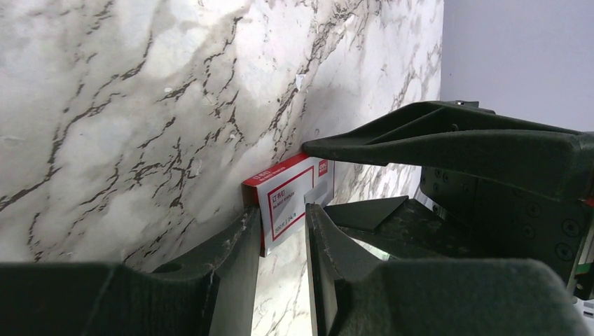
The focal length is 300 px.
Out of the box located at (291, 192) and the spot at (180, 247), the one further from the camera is the box located at (291, 192).
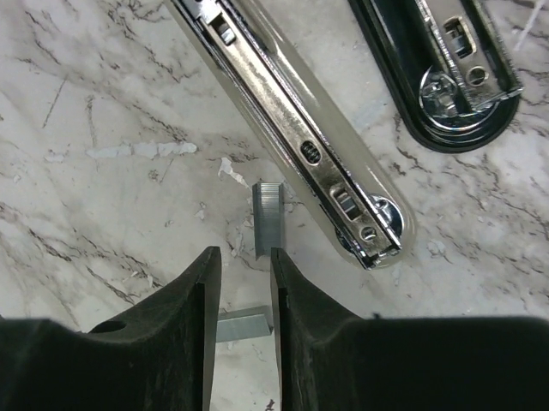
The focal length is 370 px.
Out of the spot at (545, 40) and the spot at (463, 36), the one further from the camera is the spot at (545, 40).
